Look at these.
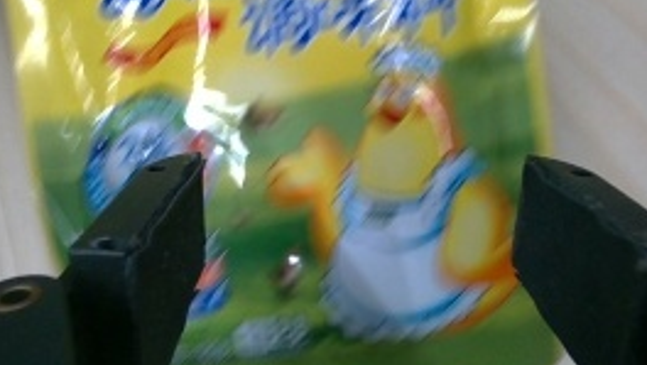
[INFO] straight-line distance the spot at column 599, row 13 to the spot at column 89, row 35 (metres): 0.203
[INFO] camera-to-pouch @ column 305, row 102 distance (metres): 0.144
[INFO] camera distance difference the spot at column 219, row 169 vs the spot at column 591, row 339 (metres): 0.067
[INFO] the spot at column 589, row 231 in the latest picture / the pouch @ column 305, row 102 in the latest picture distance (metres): 0.083
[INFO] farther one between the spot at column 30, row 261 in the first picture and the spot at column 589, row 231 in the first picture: spot at column 30, row 261 in the first picture
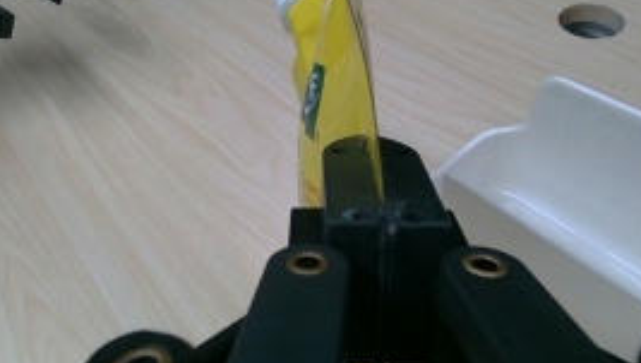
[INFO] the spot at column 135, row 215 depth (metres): 0.360
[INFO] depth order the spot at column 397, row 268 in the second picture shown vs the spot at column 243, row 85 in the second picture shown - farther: spot at column 243, row 85 in the second picture shown
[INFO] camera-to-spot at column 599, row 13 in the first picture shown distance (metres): 0.226
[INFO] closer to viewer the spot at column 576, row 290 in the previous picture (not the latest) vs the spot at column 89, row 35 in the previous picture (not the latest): spot at column 576, row 290 in the previous picture (not the latest)
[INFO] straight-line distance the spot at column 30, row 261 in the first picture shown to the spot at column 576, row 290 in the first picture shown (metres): 0.183
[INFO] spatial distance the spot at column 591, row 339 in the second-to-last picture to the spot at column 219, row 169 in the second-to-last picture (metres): 0.098
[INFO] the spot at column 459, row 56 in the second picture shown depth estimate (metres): 0.410
